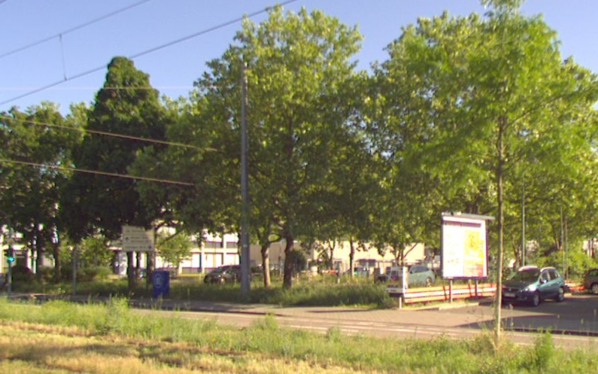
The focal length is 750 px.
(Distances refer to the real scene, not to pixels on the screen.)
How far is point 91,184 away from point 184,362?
108ft

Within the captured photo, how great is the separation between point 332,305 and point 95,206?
1706 cm

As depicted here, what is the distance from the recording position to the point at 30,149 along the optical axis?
5335 cm

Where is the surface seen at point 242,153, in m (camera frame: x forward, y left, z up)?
(38.77, 2.86, 1.60)

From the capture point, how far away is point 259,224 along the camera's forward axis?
1432 inches

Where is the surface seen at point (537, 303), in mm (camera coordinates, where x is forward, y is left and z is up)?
(31392, -10203, -4826)

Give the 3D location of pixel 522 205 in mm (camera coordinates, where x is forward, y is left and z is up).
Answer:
(36614, -11035, -917)

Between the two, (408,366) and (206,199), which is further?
(206,199)

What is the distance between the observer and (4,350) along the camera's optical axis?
49.8ft

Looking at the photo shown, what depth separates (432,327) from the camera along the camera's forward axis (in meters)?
25.6

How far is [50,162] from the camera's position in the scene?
53170mm

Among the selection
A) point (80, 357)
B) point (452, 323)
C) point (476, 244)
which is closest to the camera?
point (80, 357)

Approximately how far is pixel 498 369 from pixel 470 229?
22689mm

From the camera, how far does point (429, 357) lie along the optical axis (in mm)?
11678

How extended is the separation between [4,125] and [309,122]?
2655cm

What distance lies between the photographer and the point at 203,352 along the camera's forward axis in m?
14.8

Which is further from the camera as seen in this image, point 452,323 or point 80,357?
point 452,323

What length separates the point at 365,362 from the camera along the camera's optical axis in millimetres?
12237

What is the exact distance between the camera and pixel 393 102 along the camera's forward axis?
3618cm

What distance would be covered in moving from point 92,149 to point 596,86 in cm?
3835

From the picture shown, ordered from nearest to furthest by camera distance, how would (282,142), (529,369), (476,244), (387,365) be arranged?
(529,369) < (387,365) < (476,244) < (282,142)

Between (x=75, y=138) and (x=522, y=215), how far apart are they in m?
32.7

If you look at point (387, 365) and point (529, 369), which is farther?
point (387, 365)
